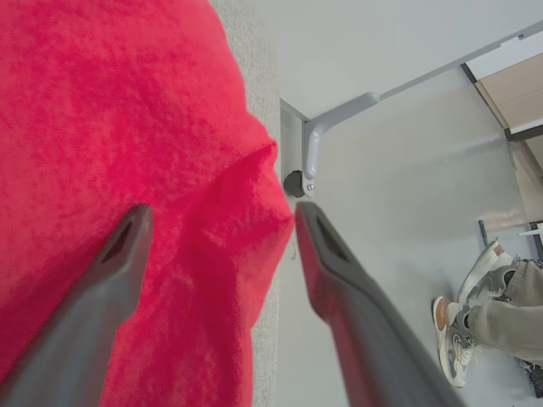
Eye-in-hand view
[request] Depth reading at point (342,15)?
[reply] 0.637 m
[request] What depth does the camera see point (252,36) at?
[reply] 0.299 m
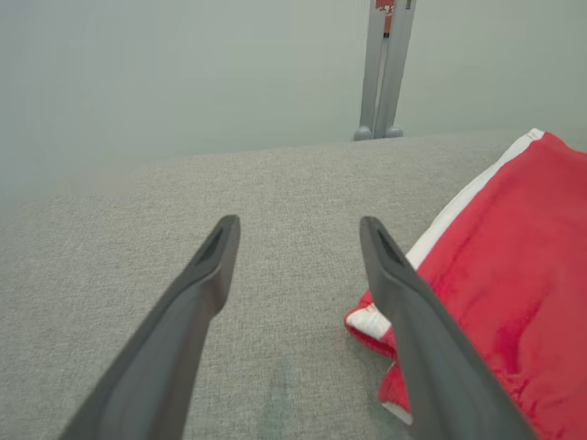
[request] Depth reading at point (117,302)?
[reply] 0.207 m
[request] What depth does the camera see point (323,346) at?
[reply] 0.176 m
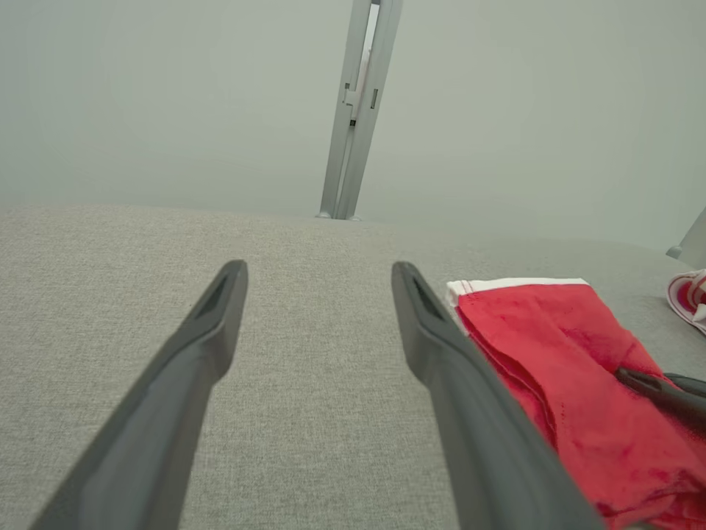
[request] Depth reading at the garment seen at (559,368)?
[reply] 0.255 m
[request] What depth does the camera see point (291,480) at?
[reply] 0.188 m
